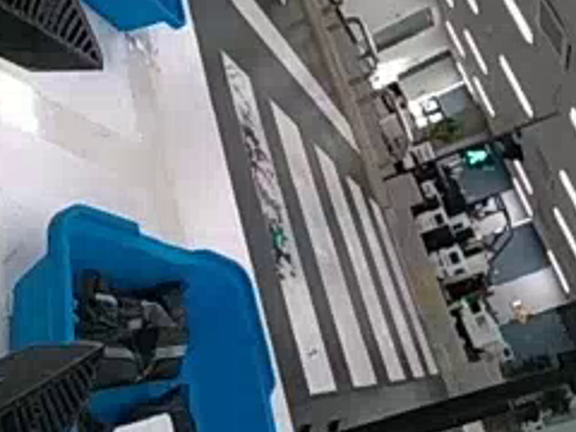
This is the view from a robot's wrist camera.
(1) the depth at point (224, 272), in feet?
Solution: around 1.6 ft
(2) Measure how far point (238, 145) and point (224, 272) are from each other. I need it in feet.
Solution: around 8.5 ft
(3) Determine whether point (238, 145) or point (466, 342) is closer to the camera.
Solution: point (238, 145)
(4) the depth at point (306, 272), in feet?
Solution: around 10.8 ft
